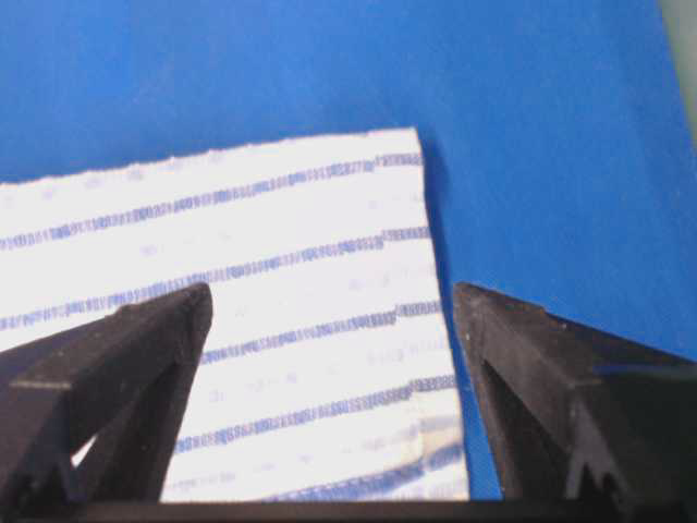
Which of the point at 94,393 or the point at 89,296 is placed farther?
the point at 89,296

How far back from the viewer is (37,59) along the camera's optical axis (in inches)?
9.86

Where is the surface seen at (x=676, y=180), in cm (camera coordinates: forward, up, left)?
(27.4, 3.6, -12.9)

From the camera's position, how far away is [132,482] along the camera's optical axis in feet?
0.397

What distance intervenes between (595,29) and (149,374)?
0.777ft

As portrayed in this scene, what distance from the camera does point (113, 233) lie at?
239 millimetres

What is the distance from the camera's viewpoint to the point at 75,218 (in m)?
0.237

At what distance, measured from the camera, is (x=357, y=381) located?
0.245 m

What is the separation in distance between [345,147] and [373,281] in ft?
0.159

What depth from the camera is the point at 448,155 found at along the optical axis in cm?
26.4

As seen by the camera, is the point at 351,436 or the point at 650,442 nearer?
the point at 650,442

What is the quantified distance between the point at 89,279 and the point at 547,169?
0.558 feet

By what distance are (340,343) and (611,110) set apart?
0.459 ft

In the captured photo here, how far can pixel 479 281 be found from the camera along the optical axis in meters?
0.258

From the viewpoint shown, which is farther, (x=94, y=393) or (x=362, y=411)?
(x=362, y=411)

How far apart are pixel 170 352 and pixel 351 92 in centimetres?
15.9

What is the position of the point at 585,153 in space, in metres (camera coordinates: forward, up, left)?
(0.271, 0.046, -0.092)

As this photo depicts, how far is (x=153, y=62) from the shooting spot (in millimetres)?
256

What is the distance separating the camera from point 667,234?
27.0 centimetres

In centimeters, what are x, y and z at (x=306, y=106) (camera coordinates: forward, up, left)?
(26.0, 6.1, 1.4)

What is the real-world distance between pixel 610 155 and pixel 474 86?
59 mm
